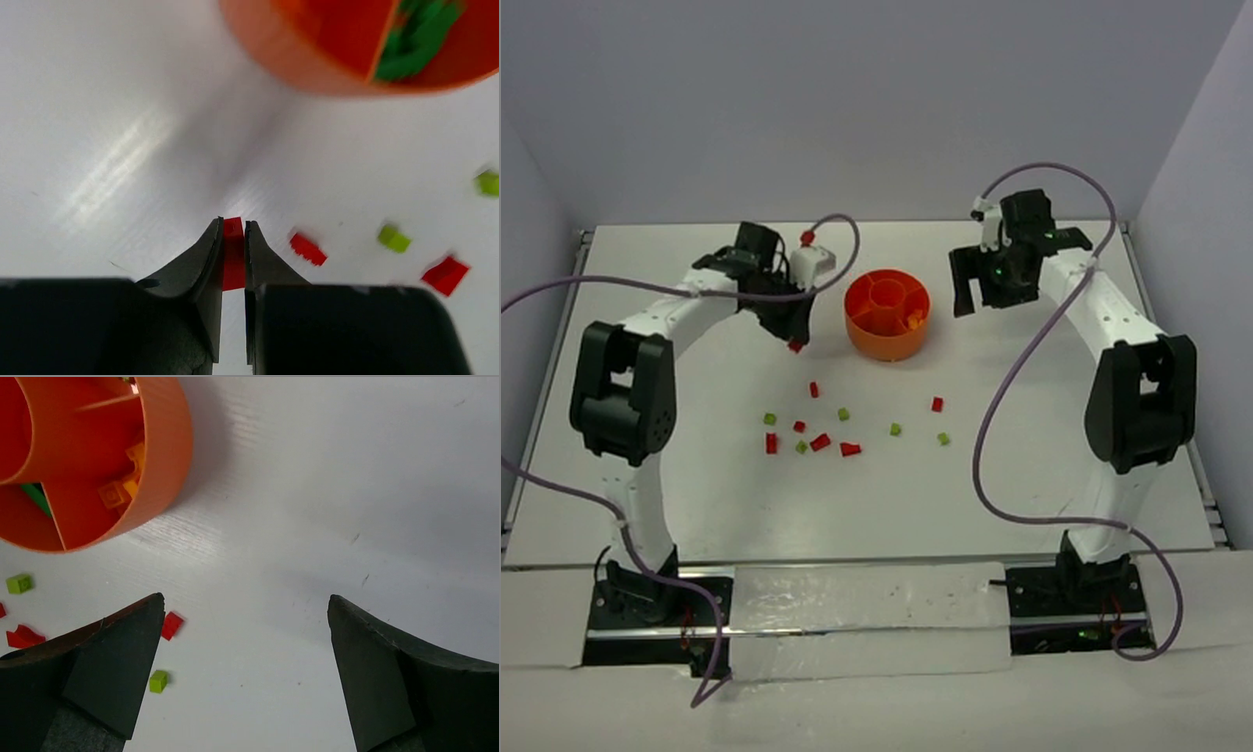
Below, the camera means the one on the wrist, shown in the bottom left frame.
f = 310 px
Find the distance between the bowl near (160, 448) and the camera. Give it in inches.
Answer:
The z-distance from the camera to the bowl near (160, 448) is 6.5 inches.
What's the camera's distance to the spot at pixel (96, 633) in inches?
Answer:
The spot at pixel (96, 633) has a depth from the camera of 3.7 inches.
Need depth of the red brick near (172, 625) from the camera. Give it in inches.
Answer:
The photo places the red brick near (172, 625) at a depth of 11.6 inches.
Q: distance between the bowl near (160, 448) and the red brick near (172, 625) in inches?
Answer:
A straight line from the bowl near (160, 448) to the red brick near (172, 625) would be 7.1 inches long.
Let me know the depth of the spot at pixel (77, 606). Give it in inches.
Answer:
The spot at pixel (77, 606) has a depth from the camera of 12.4 inches.
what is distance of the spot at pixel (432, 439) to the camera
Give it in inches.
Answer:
Measured from the camera, the spot at pixel (432, 439) is 8.6 inches away.
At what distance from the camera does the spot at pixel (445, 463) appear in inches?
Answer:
The distance from the camera to the spot at pixel (445, 463) is 8.8 inches.
